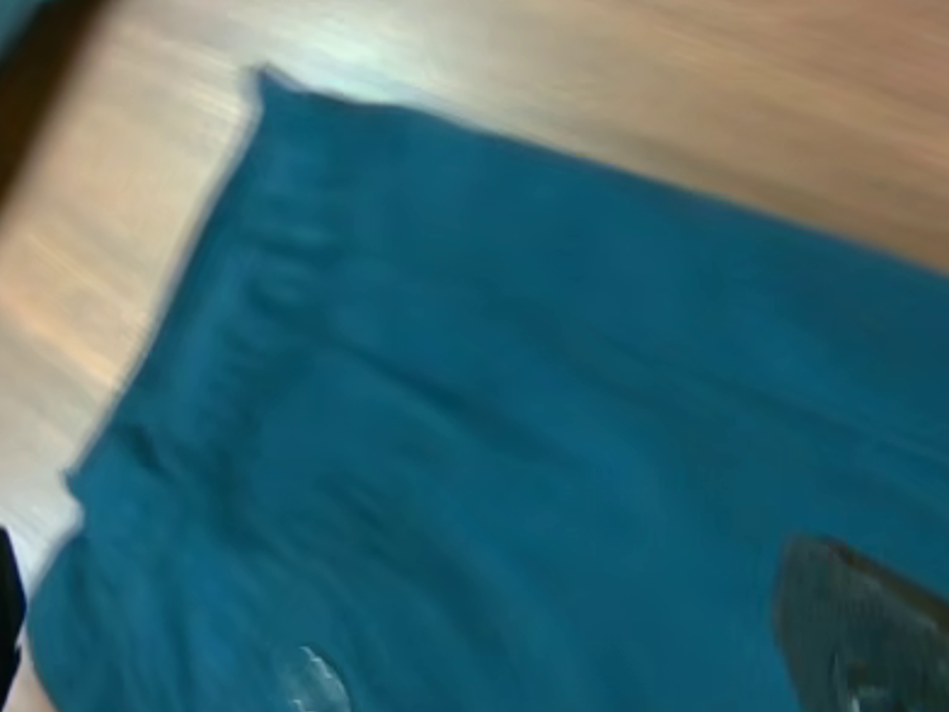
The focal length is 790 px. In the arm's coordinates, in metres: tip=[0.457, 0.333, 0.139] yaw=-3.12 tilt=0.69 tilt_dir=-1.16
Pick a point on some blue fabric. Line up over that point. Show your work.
Blue fabric: at (521, 381)
Spot straight below the gripper: (561, 494)
Offset right in the image ≈ -0.010 m
Offset up in the image ≈ 0.032 m
Image right, in the arm's axes = (cos(yaw), sin(yaw)) = (cos(-3.12), sin(-3.12)) = (-1.000, -0.022)
Image up, in the arm's axes = (-sin(yaw), cos(yaw)) = (0.022, -1.000)
Move = offset right · image right + offset up · image up = -0.010 · (-1.000, -0.022) + 0.032 · (0.022, -1.000) = (0.011, -0.032) m
Goal = tip + move = (0.457, 0.333) + (0.011, -0.032) = (0.468, 0.301) m
Length of the move = √(0.011² + (-0.032)²) = 0.034 m
Lined up to begin with (within 0.02 m)? 0.034 ≥ 0.02, so no
